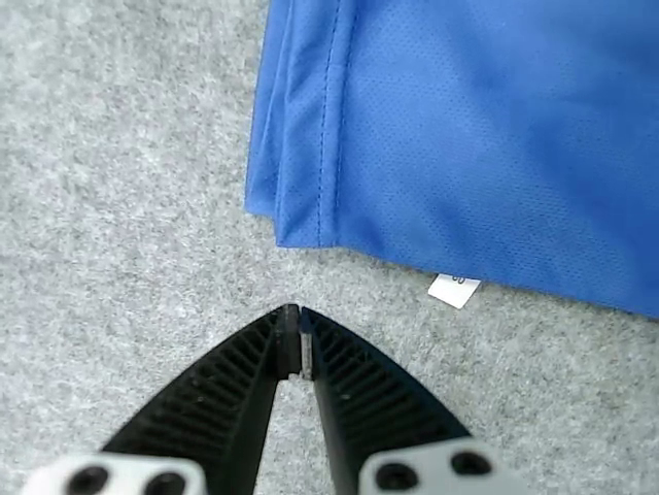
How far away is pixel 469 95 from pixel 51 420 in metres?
0.195

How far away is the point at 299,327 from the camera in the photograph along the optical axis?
12.2 centimetres

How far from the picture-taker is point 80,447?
19.0 cm

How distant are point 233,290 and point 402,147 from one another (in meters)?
0.076

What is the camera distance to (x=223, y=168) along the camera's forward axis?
15.5cm

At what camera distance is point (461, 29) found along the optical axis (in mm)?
133

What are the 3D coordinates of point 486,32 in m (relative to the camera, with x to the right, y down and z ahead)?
(0.048, -0.059, 0.133)

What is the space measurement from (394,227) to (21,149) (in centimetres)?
12.7

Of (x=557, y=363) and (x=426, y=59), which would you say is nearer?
(x=426, y=59)

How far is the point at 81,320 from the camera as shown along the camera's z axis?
0.175 metres

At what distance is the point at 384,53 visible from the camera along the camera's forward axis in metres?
0.134

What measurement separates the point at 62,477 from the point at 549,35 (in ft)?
0.501

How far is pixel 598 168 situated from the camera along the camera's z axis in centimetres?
14.0

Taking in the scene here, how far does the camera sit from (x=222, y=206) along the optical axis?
15.8cm

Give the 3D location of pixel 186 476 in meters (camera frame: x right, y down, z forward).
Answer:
(-0.020, 0.035, 0.071)

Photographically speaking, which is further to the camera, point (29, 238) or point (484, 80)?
point (29, 238)

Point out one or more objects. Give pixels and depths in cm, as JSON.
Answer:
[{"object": "white tag", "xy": [453, 290], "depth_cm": 15.9}, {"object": "blue shirt", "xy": [463, 135], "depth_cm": 13.9}]
